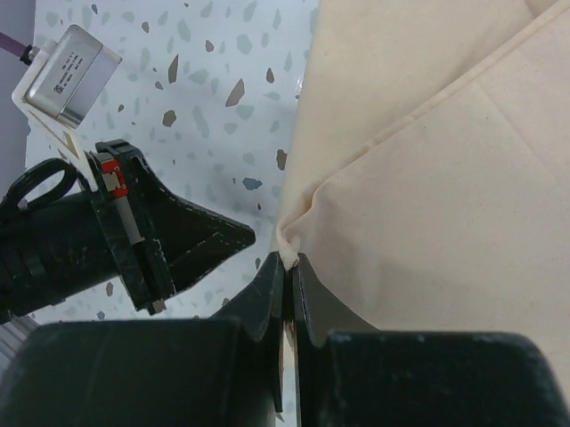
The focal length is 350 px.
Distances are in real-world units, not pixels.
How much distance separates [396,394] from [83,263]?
204 millimetres

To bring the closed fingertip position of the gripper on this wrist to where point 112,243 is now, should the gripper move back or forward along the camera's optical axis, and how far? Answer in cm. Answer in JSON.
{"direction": "forward", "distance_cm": 3.9}

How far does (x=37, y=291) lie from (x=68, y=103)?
99mm

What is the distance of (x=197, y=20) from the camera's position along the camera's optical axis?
0.308 m

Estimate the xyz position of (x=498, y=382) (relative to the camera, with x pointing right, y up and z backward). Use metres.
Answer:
(0.018, -0.014, -0.030)

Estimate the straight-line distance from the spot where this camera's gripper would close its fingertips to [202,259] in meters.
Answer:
0.120

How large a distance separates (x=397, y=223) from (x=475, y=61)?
0.371 feet

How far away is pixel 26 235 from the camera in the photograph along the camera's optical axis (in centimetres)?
17.9

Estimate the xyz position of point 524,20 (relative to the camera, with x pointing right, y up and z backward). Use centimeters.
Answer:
(14.0, 12.0, -20.9)

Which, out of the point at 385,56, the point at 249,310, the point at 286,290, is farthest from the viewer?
the point at 385,56

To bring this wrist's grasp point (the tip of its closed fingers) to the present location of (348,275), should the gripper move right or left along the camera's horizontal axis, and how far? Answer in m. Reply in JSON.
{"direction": "right", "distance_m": 0.042}

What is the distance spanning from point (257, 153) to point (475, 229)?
0.593 ft

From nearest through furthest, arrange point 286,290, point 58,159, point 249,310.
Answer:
point 249,310, point 286,290, point 58,159

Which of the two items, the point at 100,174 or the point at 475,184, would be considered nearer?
the point at 100,174

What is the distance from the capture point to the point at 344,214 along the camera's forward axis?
0.823 ft

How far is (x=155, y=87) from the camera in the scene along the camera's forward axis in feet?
1.119

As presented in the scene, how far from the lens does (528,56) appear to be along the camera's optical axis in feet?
0.681

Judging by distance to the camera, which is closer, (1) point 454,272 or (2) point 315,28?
(1) point 454,272

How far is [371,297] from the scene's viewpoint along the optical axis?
9.80 inches

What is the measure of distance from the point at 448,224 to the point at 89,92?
219 millimetres

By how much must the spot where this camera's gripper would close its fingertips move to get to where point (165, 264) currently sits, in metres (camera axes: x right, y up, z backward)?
(-0.078, -0.011, -0.070)

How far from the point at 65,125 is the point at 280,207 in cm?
17.1

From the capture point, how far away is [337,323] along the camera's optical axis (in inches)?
3.07

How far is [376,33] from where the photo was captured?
9.55 inches

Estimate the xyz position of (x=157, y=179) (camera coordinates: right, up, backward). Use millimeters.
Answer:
(-80, 24, -208)

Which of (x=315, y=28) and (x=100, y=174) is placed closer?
(x=100, y=174)

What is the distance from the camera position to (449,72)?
0.739 feet
